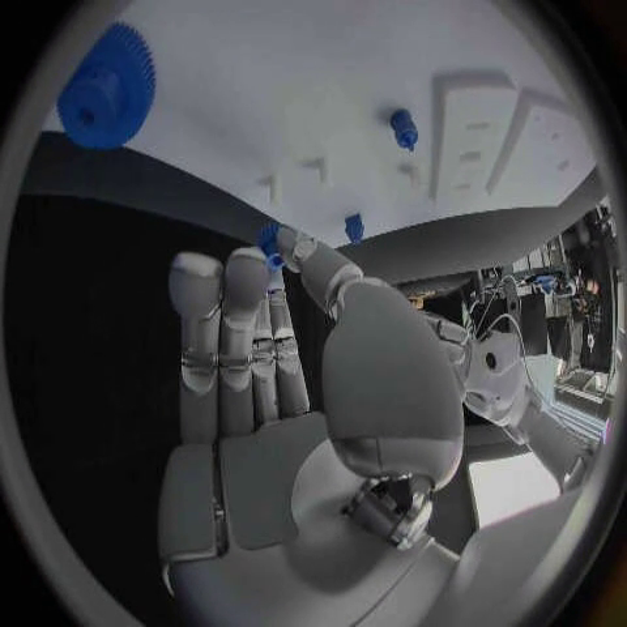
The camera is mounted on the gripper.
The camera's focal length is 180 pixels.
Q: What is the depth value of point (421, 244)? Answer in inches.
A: About 10.6 inches
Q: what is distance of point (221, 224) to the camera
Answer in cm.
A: About 18.3 centimetres
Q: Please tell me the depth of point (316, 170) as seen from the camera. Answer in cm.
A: About 12.1 centimetres
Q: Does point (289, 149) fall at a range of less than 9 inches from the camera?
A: Yes
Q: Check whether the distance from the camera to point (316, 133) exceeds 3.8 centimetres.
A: Yes
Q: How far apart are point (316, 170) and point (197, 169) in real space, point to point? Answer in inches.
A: About 3.6 inches
